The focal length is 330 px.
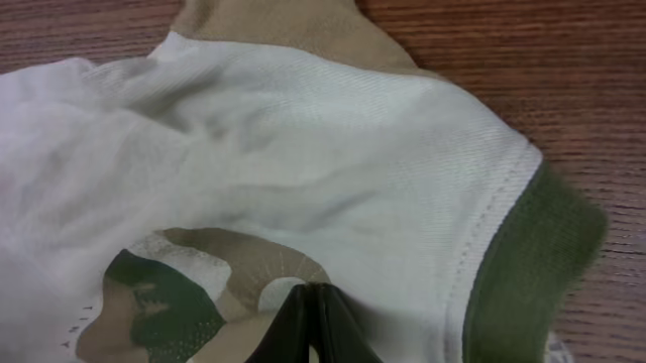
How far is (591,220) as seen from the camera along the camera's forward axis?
0.09m

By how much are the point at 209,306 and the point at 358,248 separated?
0.05m

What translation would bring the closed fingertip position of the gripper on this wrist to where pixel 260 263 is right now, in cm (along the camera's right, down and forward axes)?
(-1.8, -0.9, 0.7)

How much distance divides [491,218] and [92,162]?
125 mm

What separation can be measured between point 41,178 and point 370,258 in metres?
0.12

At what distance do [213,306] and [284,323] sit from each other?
0.04m

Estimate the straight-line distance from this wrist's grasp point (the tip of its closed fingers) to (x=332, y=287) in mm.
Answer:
9

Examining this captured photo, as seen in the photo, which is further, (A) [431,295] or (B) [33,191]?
(B) [33,191]

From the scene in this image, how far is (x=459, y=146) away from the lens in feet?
0.29

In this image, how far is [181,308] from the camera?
10.6 cm

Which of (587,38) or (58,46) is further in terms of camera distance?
(58,46)

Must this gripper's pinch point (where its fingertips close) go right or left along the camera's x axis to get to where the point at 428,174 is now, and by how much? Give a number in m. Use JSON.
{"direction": "right", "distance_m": 0.030}

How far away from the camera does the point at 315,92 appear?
97 millimetres

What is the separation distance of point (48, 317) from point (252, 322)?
0.07 metres

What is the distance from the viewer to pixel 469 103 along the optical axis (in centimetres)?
8.8

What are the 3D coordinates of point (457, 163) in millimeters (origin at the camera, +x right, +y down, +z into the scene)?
(37, -5, 88)

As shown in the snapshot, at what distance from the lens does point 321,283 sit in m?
0.10

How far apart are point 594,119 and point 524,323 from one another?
0.06m

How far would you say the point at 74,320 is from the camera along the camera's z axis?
0.11m

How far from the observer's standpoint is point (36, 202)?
0.370ft

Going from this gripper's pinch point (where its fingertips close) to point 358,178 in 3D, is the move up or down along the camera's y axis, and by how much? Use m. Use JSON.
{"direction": "up", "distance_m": 0.035}

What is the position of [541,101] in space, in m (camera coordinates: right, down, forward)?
(0.061, -0.022, 0.090)

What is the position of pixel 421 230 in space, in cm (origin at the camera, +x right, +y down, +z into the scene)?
(2.9, 1.4, 9.2)

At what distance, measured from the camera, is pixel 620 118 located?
3.37 inches
